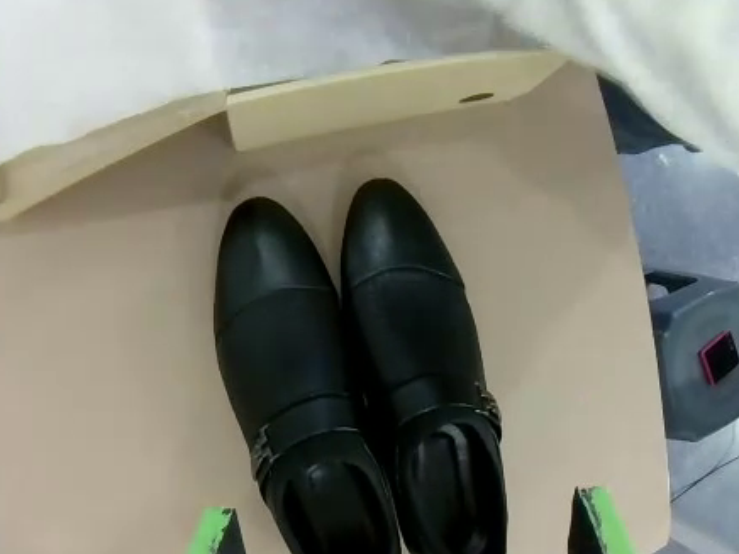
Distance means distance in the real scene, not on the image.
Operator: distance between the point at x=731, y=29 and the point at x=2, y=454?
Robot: 54 cm.
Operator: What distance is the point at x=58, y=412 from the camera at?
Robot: 40 cm.
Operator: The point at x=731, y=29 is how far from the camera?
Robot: 25 cm.
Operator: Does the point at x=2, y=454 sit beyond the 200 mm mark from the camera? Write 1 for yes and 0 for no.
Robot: 1
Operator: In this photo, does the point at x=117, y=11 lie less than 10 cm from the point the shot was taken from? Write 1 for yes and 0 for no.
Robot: 0
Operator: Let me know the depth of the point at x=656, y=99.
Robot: 30 cm.
